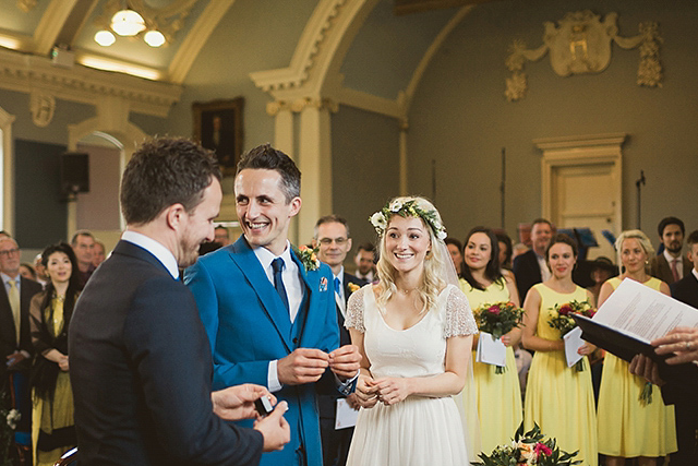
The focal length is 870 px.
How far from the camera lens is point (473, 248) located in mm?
5773

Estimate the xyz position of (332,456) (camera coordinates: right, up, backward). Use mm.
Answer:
(-110, -1449, -5604)

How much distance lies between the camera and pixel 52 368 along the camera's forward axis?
19.6ft

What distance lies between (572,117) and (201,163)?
12.5 metres

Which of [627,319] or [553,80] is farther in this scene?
[553,80]

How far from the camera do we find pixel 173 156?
1989 millimetres

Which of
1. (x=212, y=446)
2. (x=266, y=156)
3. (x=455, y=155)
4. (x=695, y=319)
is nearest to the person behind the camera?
(x=212, y=446)

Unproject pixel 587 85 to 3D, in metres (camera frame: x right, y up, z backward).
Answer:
(3.75, 2.31, -13.73)

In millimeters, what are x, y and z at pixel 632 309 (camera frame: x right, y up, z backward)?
(731, -197, -2228)

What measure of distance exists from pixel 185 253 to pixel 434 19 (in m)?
13.2

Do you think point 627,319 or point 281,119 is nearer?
point 627,319

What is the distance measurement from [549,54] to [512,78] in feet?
2.28

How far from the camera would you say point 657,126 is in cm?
1313

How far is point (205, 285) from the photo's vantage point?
7.99 ft

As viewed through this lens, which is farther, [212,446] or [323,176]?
[323,176]

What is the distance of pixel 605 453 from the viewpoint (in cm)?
574

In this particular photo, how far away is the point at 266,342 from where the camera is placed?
2.47 meters

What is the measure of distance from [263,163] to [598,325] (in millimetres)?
1073

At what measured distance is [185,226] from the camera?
200cm

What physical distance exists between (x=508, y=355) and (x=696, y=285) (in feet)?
5.67

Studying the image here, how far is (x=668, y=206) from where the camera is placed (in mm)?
12980

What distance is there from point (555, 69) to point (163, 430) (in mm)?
13033

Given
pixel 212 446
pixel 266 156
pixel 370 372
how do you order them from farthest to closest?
pixel 370 372 > pixel 266 156 > pixel 212 446
